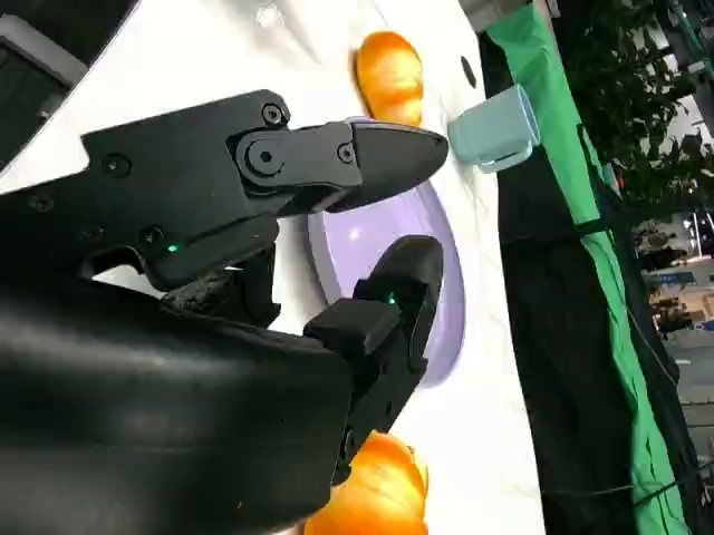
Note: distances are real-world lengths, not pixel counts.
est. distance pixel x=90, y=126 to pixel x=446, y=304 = 0.28m.
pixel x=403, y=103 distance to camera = 0.36m.
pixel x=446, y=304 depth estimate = 0.36m.
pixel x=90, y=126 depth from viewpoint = 0.16m.
